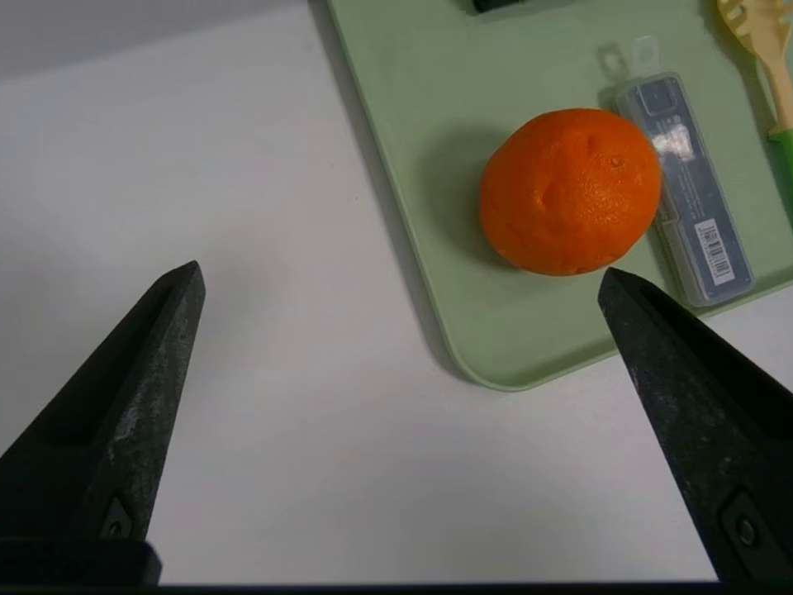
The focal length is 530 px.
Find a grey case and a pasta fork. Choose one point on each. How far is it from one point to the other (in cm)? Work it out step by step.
Grey case: pixel (690, 185), depth: about 27.8 cm
Pasta fork: pixel (790, 108), depth: about 29.3 cm
Gap in the image plane: about 8.0 cm
Depth gap = 29.3 - 27.8 = 1.5 cm
Straight-line distance = sqrt(gap in the image plane^2 + depth gap^2) = sqrt(8.0^2 + 1.5^2) = 8.1 cm
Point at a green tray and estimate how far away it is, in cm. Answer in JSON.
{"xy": [427, 125], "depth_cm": 27.6}
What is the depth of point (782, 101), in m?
0.292
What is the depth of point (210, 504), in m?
0.250
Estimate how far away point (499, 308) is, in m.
0.275
